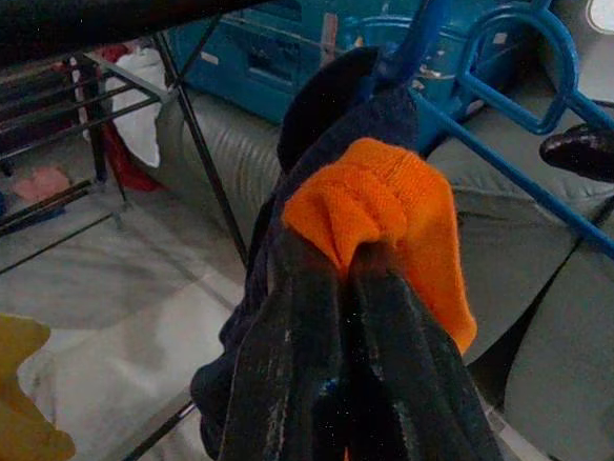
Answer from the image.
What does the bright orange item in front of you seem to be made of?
Knitted fabric
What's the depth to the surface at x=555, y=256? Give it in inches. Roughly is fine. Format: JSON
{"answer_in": 20}
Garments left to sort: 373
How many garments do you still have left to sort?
I have 373 garments left to sort.
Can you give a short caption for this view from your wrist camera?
Gripper at work beside a drying rack
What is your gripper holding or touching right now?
An orange knitted fabric item
